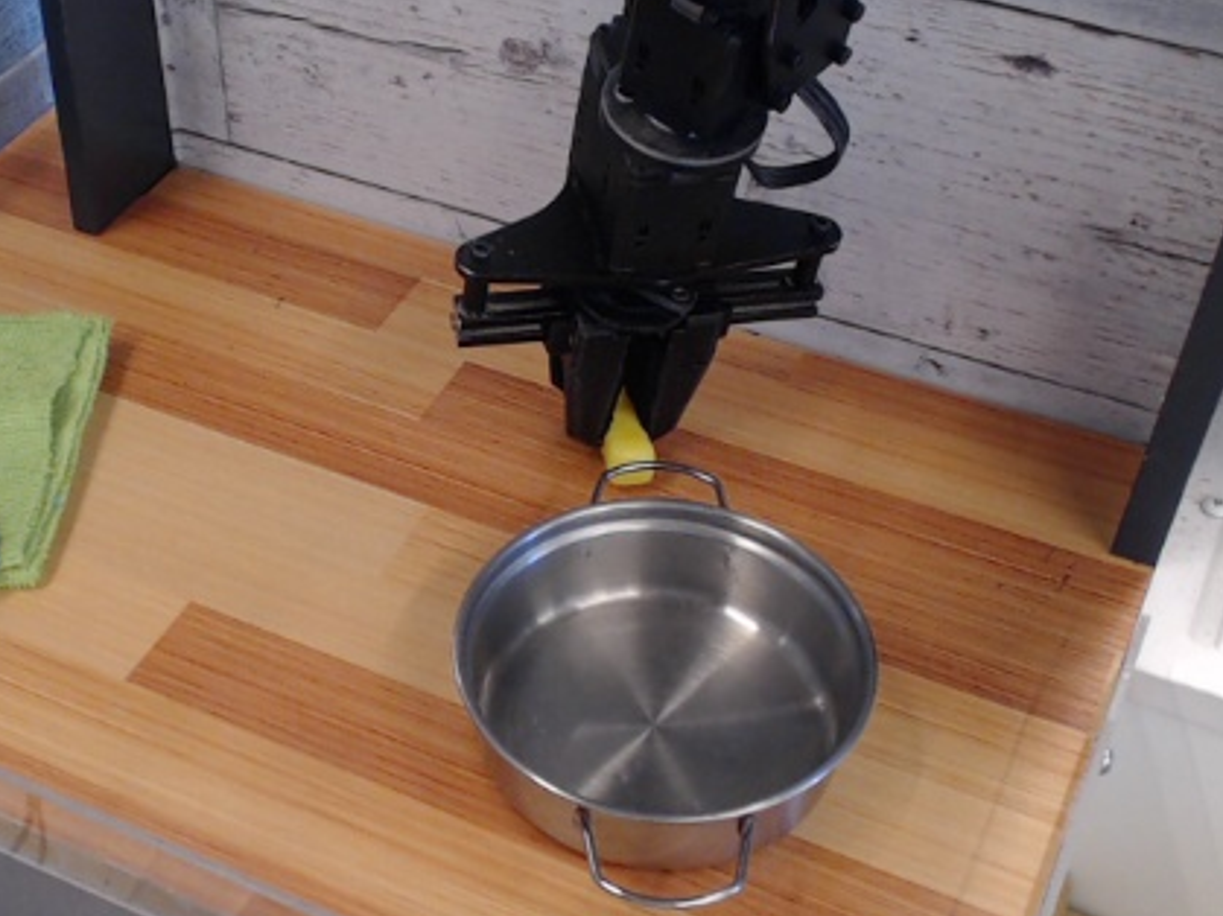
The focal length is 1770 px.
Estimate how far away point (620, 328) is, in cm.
46.2
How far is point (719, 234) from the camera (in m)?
0.443
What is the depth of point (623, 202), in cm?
43.1
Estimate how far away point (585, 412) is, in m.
0.485
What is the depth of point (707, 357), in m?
0.476
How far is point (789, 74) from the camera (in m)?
0.400
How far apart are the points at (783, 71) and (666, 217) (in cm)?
5.1
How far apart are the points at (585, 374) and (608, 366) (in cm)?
0.7
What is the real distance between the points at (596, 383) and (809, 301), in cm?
6.3
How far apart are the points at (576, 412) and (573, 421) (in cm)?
0.5
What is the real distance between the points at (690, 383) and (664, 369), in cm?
0.8
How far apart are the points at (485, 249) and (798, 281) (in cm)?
8.9
